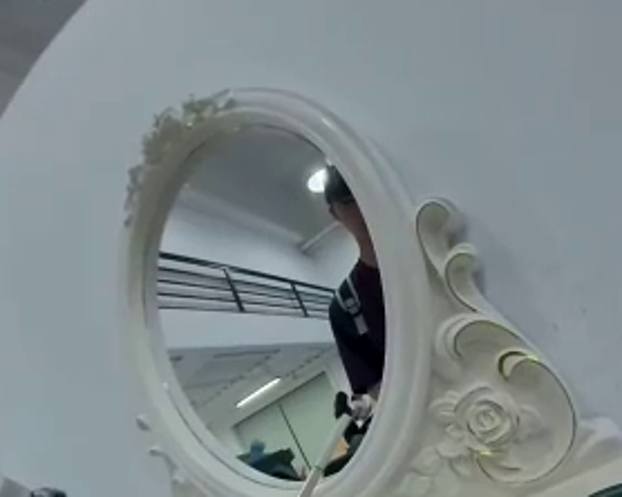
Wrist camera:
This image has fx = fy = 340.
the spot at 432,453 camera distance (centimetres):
29.6
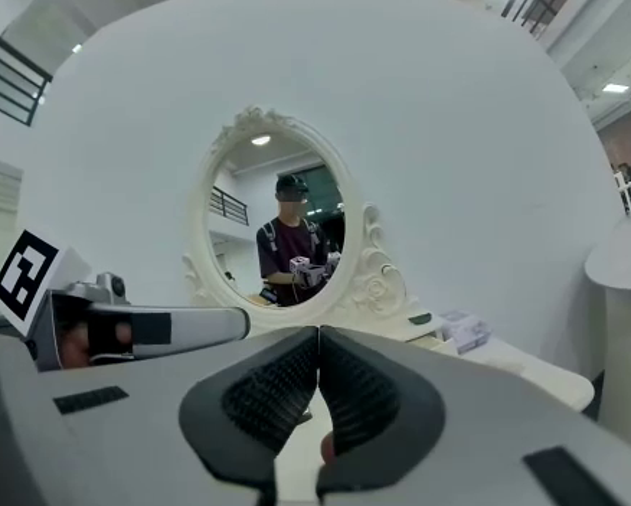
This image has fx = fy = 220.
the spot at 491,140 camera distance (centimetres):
60.2
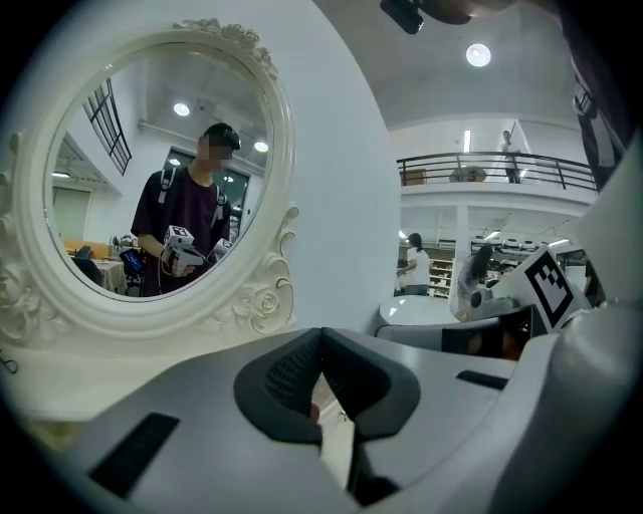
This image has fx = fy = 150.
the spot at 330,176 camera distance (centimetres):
51.1
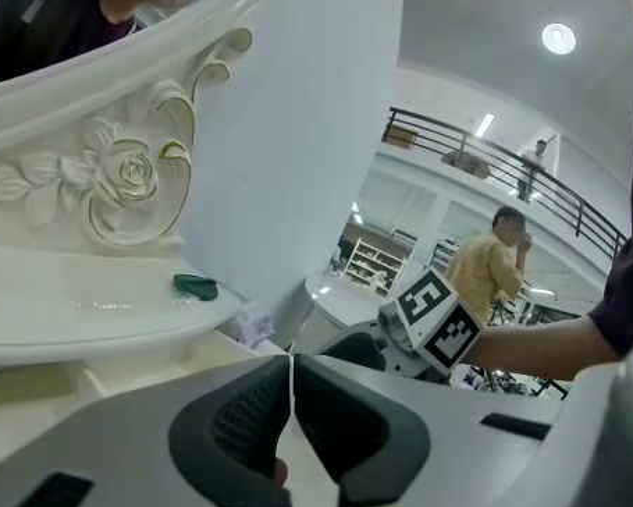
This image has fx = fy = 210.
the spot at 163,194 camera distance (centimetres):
21.1
